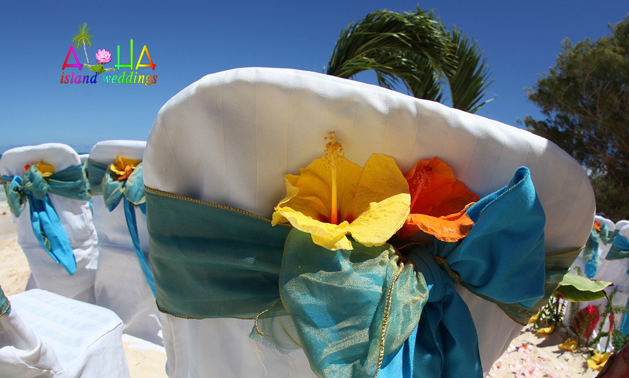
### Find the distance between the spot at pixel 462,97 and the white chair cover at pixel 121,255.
186.9 cm

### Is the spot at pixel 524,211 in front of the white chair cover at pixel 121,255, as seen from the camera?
yep

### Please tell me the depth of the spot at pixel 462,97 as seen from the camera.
216.4 cm

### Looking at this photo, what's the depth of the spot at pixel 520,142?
62.3 cm

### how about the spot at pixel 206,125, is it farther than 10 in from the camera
yep

